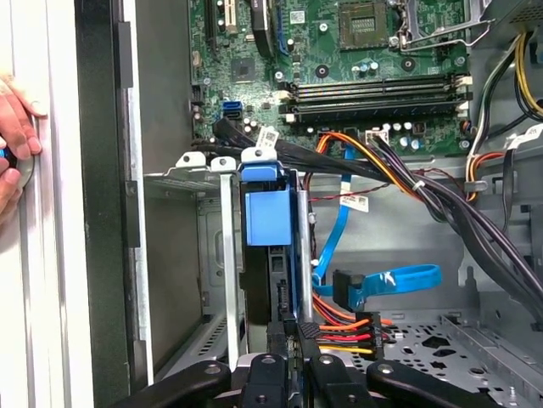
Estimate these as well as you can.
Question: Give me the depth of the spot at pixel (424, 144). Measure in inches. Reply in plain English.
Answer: Its depth is about 11.6 in.

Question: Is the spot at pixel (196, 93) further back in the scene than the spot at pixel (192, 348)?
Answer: yes

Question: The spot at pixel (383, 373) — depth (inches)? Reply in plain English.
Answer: About 4.1 in from the camera.

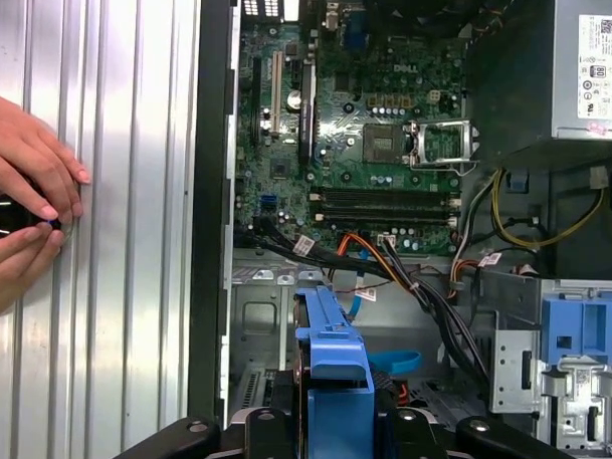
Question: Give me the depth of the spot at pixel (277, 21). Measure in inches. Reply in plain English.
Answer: Its depth is about 16.9 in.

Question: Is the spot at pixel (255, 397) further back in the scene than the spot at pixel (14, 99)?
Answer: no

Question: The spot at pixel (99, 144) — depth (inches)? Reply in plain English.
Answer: About 17.3 in from the camera.

